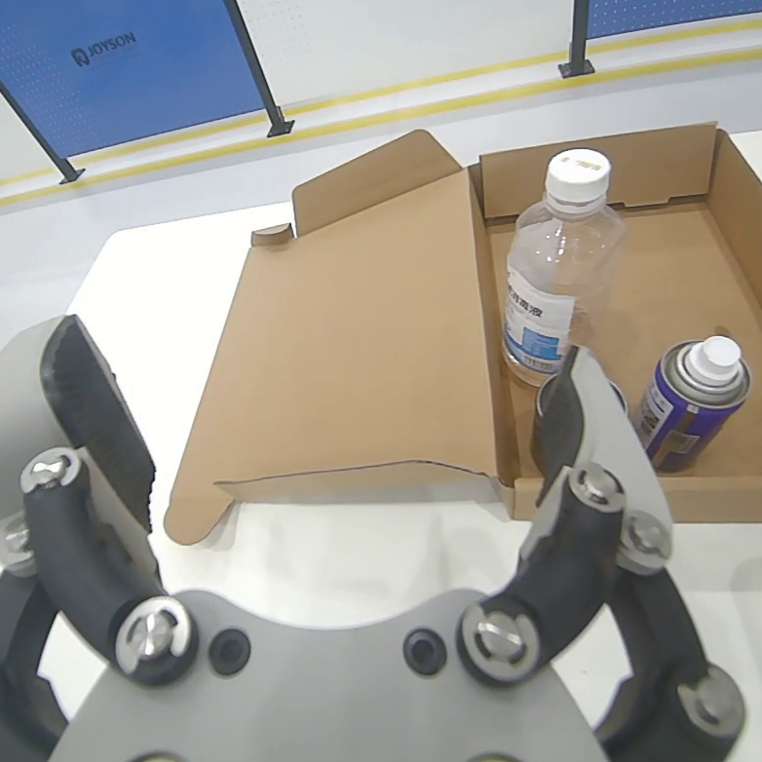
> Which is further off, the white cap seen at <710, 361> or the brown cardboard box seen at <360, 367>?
brown cardboard box
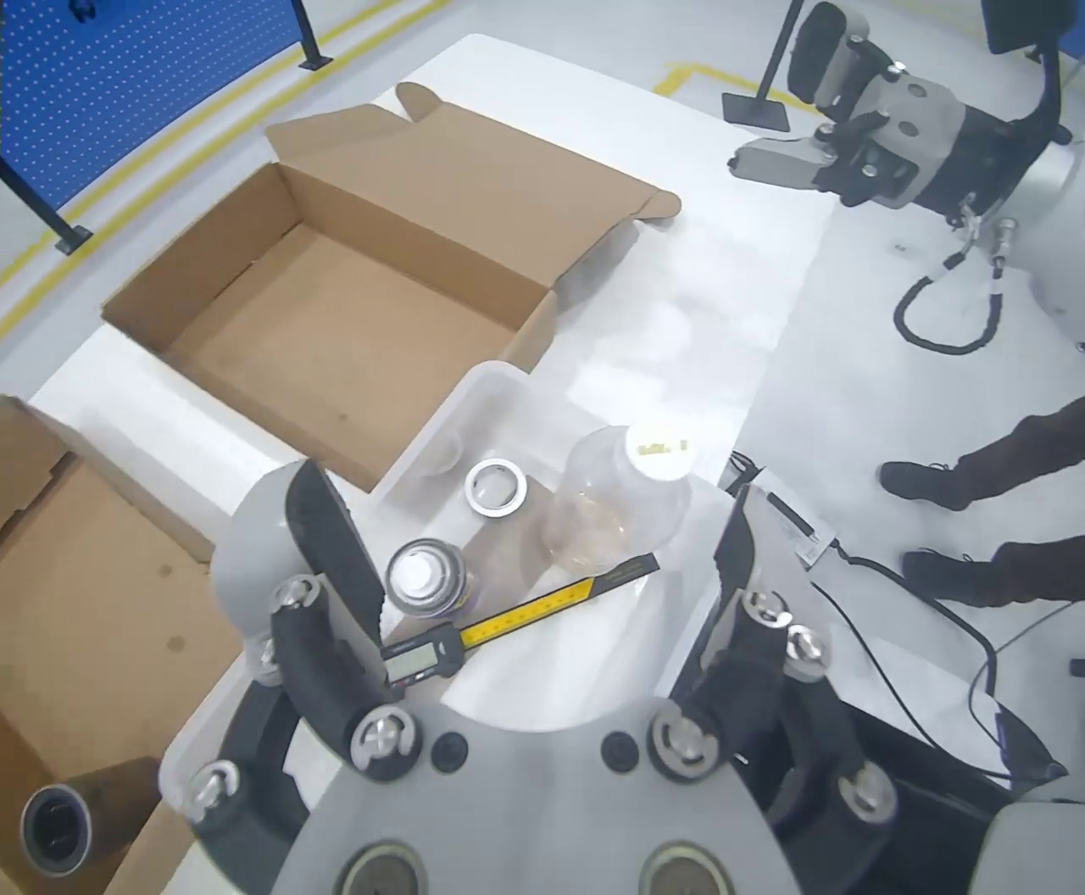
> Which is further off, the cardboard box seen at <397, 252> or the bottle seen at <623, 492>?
cardboard box
